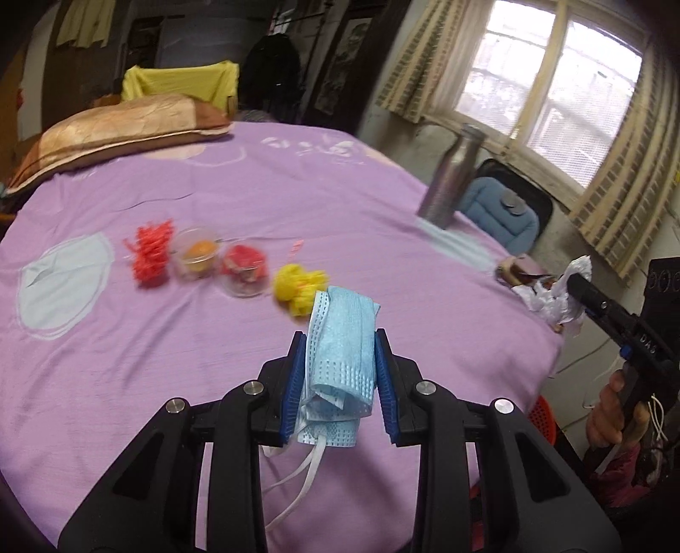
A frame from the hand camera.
(1) Given point 525,380 and point 464,283, return the one closer to the camera.
Solution: Point 525,380.
(2) Which object lies further away from the lens, point 244,409 or point 506,177?
Solution: Point 506,177.
(3) For this image, determine the depth of point 445,156. [centimeters]
Solution: About 42.1 centimeters.
(4) Identify whichever of point 460,480 and point 220,106 lies farther from the camera.
Solution: Point 220,106.
